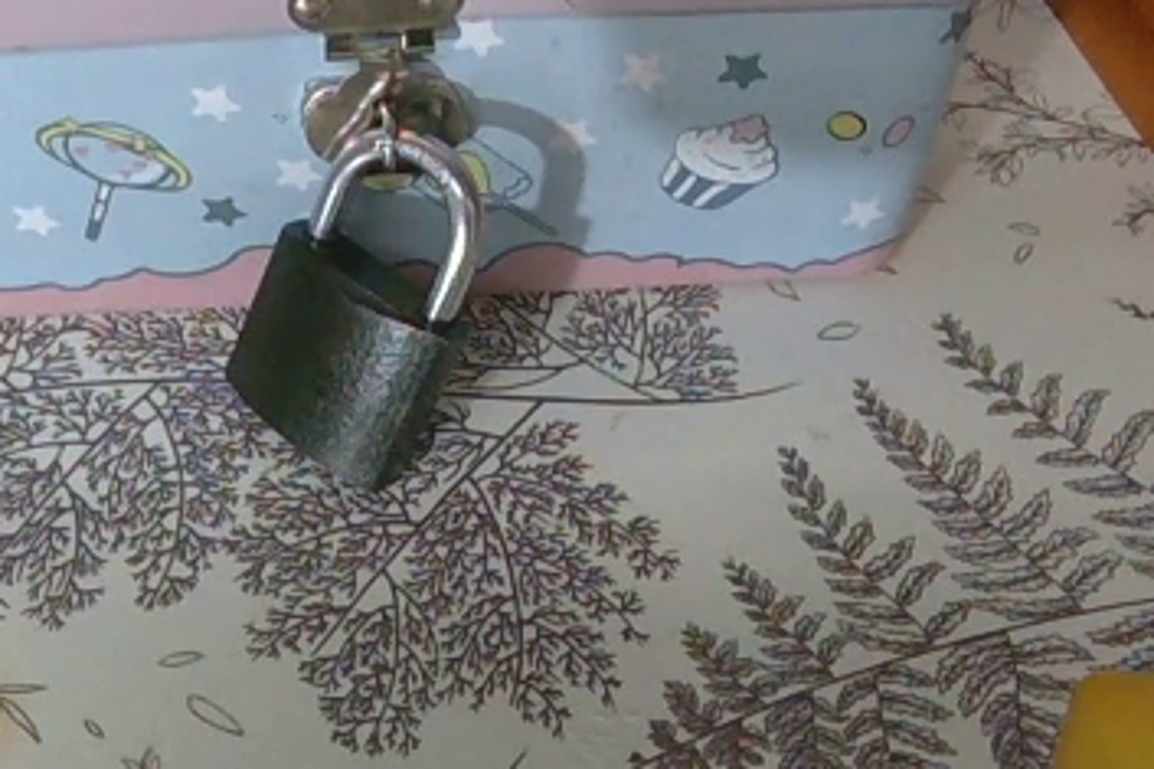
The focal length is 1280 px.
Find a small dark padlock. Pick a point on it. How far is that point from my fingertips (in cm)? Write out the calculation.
Where the fingertips would meet: at (421, 751), depth ≈ 9.3 cm
Small dark padlock: at (348, 348), depth ≈ 18.1 cm
Ahead = object depth - fingertip depth = 18.1 - 9.3 = 8.8 cm
Right of the fingertips ≈ -0.9 cm
Down from the fingertips ≈ -2.4 cm
Total distance = sqrt(ahead^2 + right^2 + down^2) = sqrt(8.8^2 + (-0.9)^2 + (-2.4)^2) = 9.2 cm
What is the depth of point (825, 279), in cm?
21.3
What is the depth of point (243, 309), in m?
0.22
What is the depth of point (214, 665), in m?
0.18
